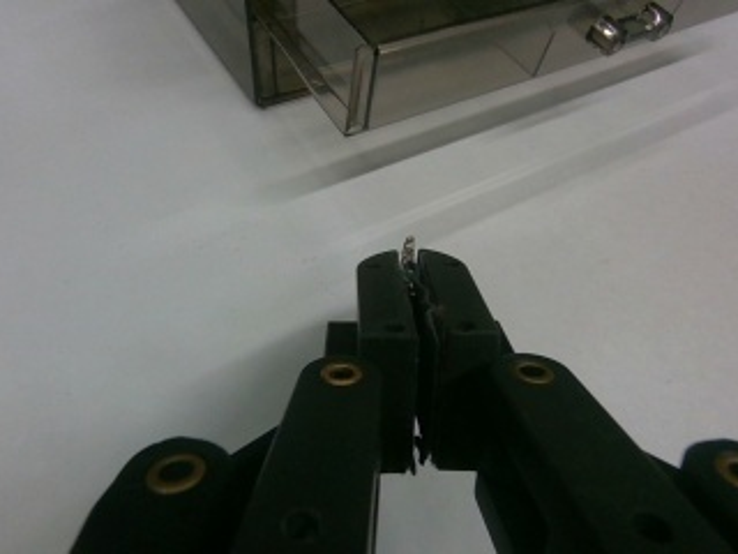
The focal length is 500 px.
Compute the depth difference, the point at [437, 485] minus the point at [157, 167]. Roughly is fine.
-2 inches.

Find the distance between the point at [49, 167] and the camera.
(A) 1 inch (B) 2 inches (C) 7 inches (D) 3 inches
(C) 7 inches

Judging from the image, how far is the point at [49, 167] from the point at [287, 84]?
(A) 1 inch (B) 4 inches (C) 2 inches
(B) 4 inches

